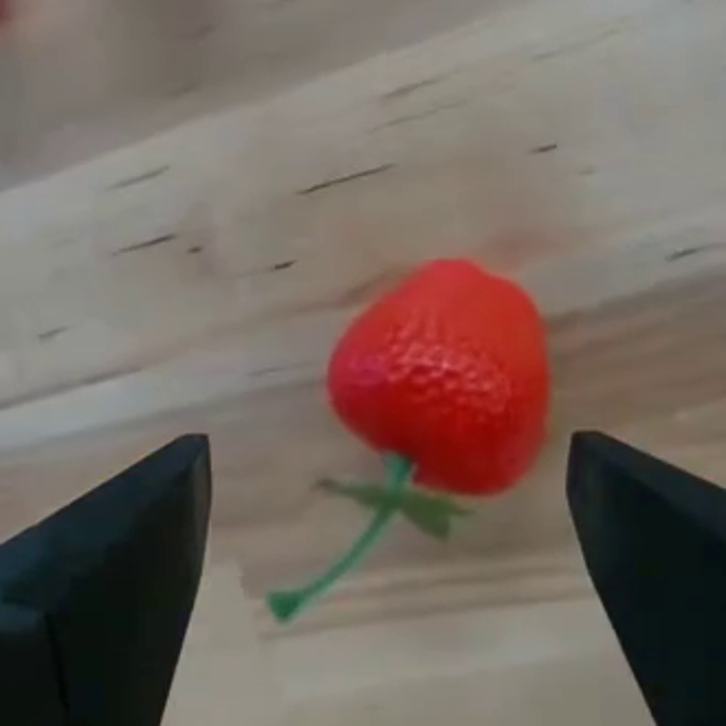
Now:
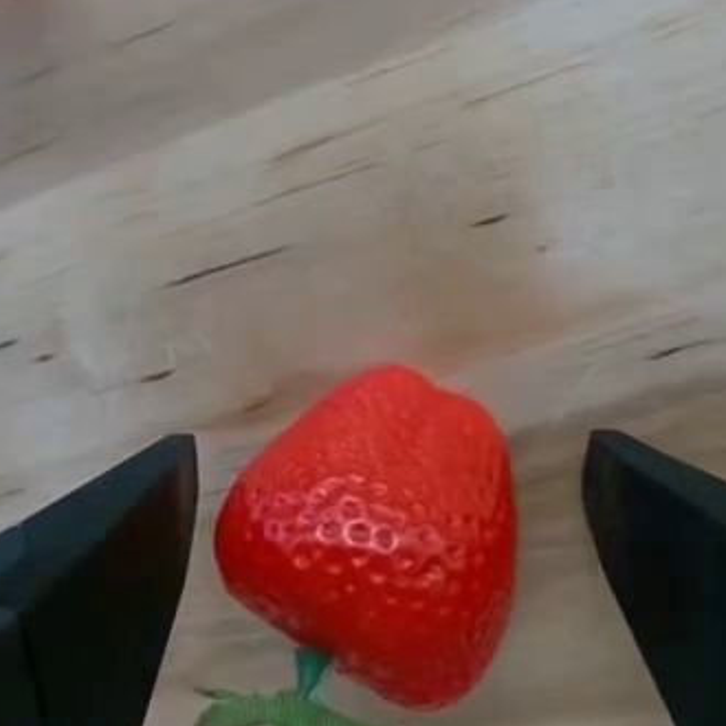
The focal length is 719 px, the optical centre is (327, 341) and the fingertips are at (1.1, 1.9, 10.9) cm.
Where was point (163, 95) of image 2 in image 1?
[300, 46]
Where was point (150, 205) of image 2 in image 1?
[287, 130]
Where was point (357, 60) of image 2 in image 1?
[450, 24]
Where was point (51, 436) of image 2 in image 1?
[198, 313]
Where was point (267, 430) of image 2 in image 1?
[360, 307]
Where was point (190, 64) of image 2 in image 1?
[322, 24]
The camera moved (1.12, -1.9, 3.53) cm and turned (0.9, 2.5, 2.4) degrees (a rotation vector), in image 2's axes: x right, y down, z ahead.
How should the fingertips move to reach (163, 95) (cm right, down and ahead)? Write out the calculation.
In image 1: (300, 46)
Lens distortion: small
Without the rotation = (300, 46) rotated by (-0.9, -2.5, -2.4) degrees = (257, 60)
Parallax in x = 257 − 163 = 94 px
Pixels from centre = 257 − 327 = -70 px
Depth = (focal length × move right − pixels from centre × move ahead) / parallax = (719 × 1.12 − (-70) × 3.53) / 94 = (805.28 − (-247.1)) / 94 = 1052.38 / 94 = 11.2 cm
Right of the camera = (x − centre x) × depth / focal length = (163 − 327) × 11.2 / 719 = -2.6 cm
Down from the camera = (y − centre y) × depth / focal length = (95 − 341) × 11.2 / 719 = -3.8 cm
From the fingertips = (right, down, depth) − fingertips = (-2.6, -3.8, 11.2) − (1.1, 1.9, 10.9) = (-3.7, -5.7, 0.3) cm
Would closing now pinch that exact spot? no
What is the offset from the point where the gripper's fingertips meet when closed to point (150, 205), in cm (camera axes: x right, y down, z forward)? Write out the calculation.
In image 1: (287, 130)
Lens distortion: small
Without the rotation = (287, 130) rotated by (-0.9, -2.5, -2.4) degrees = (247, 144)
Parallax in x = 247 − 150 = 97 px
Pixels from centre = 247 − 327 = -80 px
Depth = (focal length × move right − pixels from centre × move ahead) / parallax = (719 × 1.12 − (-80) × 3.53) / 97 = (805.28 − (-282.4)) / 97 = 1087.68 / 97 = 11.2 cm
Right of the camera = (x − centre x) × depth / focal length = (150 − 327) × 11.2 / 719 = -2.8 cm
Down from the camera = (y − centre y) × depth / focal length = (205 − 341) × 11.2 / 719 = -2.1 cm
From the fingertips = (right, down, depth) − fingertips = (-2.8, -2.1, 11.2) − (1.1, 1.9, 10.9) = (-3.9, -4.0, 0.3) cm
Would closing now pinch that exact spot? no
